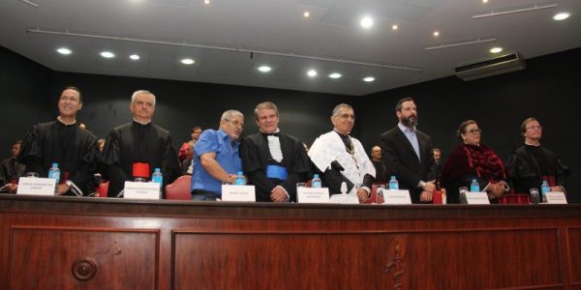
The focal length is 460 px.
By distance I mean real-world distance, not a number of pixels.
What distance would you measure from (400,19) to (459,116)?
115 inches

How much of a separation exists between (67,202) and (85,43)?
16.8ft

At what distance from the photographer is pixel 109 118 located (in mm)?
7918

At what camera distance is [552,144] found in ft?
22.9

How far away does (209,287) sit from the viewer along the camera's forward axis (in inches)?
84.7

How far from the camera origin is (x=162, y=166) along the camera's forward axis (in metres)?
3.25

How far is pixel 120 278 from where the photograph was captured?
206 centimetres

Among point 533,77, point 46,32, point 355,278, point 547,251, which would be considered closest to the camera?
point 355,278

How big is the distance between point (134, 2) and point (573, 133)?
6284 mm

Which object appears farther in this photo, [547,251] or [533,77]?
[533,77]

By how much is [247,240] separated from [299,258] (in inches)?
11.1

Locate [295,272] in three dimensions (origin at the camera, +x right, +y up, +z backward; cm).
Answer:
(3, -63, -229)

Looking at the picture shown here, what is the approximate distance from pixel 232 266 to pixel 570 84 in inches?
259

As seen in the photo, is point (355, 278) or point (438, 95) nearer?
point (355, 278)

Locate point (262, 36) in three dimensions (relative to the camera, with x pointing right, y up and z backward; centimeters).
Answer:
(-38, 150, -637)

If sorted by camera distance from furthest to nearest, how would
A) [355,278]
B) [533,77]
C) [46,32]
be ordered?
[533,77]
[46,32]
[355,278]

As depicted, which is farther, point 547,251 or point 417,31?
point 417,31

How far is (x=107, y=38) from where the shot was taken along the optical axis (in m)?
6.30

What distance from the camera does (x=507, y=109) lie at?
296 inches

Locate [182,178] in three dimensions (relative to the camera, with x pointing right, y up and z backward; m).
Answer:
(-0.75, -0.23, -3.20)

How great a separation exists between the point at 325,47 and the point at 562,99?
362 centimetres

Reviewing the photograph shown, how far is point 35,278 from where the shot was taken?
1974 millimetres

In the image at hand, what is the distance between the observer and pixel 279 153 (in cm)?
323
